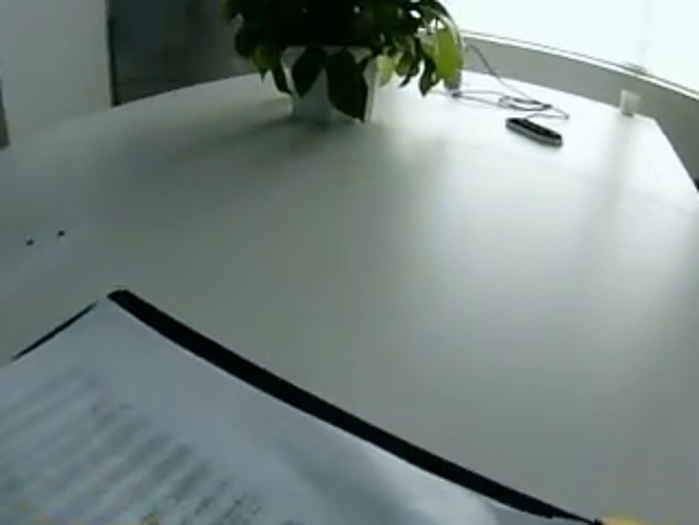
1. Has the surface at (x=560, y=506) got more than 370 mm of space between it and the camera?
Nope
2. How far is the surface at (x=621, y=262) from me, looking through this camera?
Depth: 35.6 cm.
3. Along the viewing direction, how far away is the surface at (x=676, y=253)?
Somewhere near 38.6 cm.
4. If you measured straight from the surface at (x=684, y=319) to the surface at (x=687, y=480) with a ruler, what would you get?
Around 16.7 cm.
